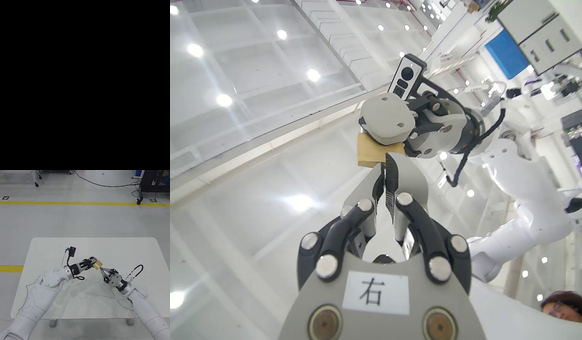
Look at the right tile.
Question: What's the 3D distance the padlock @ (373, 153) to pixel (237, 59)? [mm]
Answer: 4652 mm

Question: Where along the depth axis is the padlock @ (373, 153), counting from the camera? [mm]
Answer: 138 mm

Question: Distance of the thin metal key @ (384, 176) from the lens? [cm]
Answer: 11.2 cm

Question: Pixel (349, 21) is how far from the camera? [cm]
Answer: 416.8 cm

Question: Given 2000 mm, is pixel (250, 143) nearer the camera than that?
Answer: no

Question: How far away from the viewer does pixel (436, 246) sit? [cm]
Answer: 6.4 cm

